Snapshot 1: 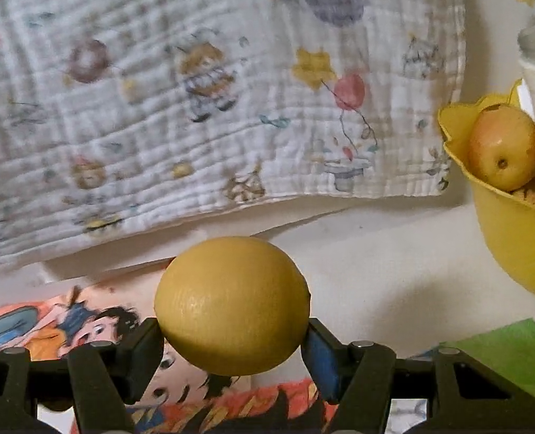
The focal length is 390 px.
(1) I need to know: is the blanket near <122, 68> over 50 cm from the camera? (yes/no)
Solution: No.
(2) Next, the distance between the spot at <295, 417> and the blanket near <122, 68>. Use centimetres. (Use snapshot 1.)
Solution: Approximately 26.2 cm.
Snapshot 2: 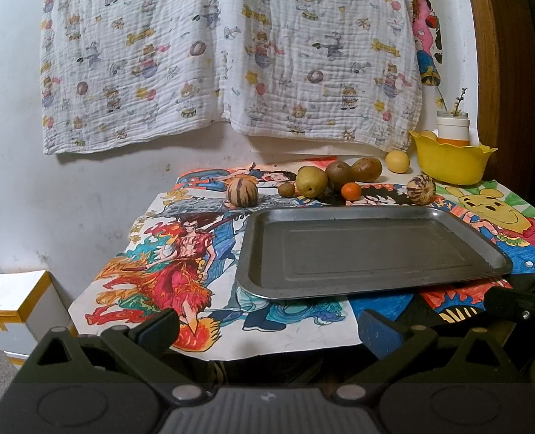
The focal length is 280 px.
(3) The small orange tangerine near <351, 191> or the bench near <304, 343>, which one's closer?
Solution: The bench.
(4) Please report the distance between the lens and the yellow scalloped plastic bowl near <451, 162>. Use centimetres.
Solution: Approximately 49.0 cm.
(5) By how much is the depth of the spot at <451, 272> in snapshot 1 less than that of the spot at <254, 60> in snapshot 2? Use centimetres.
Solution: 23.5 cm.
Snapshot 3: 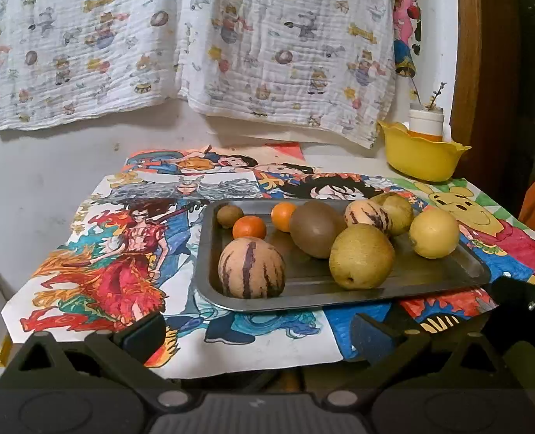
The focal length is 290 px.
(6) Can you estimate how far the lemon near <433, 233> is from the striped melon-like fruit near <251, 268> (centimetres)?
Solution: Approximately 20.0 cm.
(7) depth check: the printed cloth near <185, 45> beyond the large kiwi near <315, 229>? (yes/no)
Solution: Yes.
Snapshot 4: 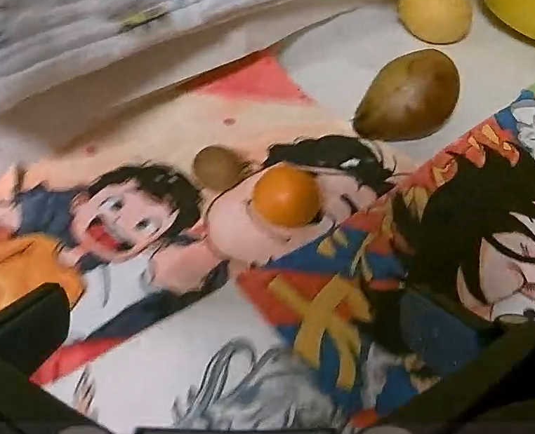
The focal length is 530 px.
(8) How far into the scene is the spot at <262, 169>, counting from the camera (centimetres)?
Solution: Approximately 31.8 cm.
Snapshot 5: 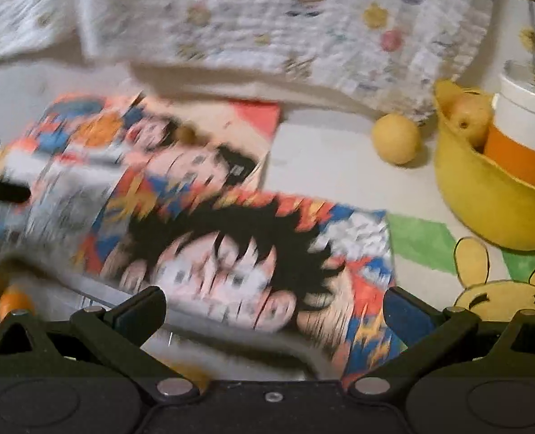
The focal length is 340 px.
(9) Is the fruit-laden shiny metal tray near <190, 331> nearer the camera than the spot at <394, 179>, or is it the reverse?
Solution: The fruit-laden shiny metal tray near <190, 331>.
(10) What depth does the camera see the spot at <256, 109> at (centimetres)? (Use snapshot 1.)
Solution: Approximately 27.5 cm.
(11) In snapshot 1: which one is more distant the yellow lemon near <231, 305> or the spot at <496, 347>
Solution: The spot at <496, 347>.
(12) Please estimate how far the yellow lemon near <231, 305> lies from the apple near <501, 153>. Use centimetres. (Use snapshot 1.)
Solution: Approximately 20.3 cm.
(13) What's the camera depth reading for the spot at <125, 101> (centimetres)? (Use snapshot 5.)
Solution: Approximately 44.3 cm.
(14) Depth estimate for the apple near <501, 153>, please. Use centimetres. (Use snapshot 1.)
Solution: Approximately 21.9 cm.
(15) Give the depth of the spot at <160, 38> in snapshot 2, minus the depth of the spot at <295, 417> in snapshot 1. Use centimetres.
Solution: 30.3 cm.
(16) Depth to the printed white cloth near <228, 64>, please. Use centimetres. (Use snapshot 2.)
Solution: Approximately 51.1 cm.
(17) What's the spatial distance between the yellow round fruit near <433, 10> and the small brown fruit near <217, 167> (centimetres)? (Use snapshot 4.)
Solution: Approximately 23.0 cm.
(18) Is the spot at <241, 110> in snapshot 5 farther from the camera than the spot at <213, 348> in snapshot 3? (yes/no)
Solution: Yes.
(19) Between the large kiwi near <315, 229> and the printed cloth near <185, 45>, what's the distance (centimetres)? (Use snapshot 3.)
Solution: Approximately 46.0 cm.
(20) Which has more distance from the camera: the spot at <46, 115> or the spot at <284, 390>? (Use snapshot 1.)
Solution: The spot at <46, 115>.
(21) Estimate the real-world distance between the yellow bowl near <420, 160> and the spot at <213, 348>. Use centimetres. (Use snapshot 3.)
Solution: Approximately 54.1 cm.
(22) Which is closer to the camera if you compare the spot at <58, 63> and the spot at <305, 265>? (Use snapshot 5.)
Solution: The spot at <305, 265>.
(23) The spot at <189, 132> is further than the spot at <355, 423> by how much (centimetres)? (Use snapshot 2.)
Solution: Approximately 57.8 cm.
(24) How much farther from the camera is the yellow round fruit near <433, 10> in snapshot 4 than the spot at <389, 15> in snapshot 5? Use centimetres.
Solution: 9.9 cm.
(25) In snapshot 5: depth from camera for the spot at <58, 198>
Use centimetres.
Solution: Approximately 30.4 cm.
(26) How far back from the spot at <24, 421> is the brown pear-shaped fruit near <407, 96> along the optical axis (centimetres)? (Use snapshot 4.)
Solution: Approximately 23.2 cm.
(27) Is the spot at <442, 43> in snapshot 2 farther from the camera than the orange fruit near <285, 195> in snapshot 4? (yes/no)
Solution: Yes.
